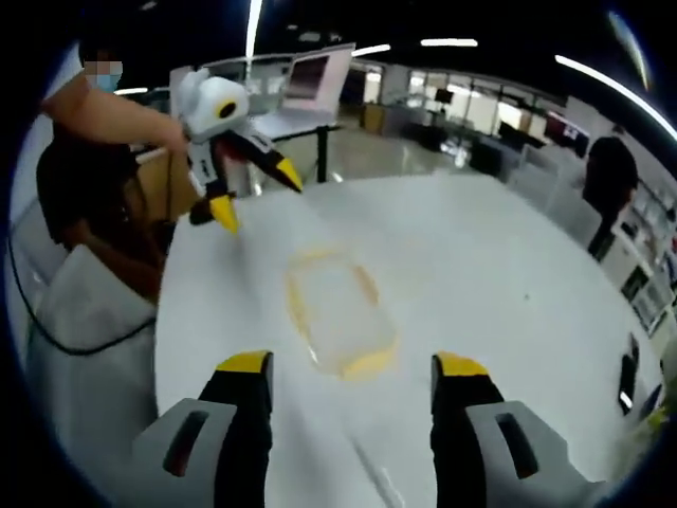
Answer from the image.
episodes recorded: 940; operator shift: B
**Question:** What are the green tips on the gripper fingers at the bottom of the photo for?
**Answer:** The tips of those gripper fingers are yellow, not green, and they are where the gripper would touch and hold things.

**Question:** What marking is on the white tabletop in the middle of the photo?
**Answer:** There is a roughly rectangular outline with yellowish edges on it.

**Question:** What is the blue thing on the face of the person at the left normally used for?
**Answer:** It is a face mask, normally worn to cover the nose and mouth and limit the spread of germs.

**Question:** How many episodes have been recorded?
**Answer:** 940 episodes

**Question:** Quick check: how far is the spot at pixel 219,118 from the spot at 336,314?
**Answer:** roughly 10.8 in

